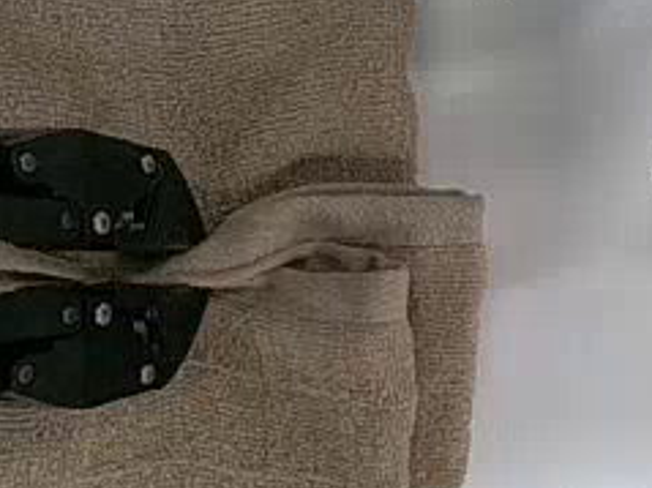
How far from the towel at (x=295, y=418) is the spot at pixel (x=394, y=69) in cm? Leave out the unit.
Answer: 13.5
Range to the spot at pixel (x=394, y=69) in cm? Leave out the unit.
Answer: 22.7
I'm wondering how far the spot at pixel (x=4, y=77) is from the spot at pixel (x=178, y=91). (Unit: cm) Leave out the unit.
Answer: 5.2
